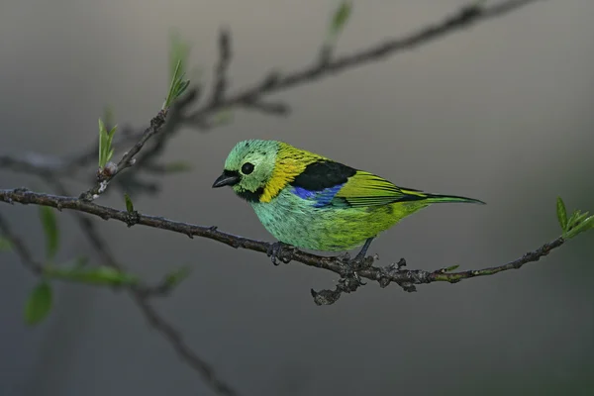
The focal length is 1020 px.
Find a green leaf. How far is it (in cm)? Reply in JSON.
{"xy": [91, 275], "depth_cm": 57.0}
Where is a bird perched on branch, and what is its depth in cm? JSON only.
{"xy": [318, 197], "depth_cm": 50.7}
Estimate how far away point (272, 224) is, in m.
0.485
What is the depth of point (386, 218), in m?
0.500
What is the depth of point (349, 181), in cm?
51.3
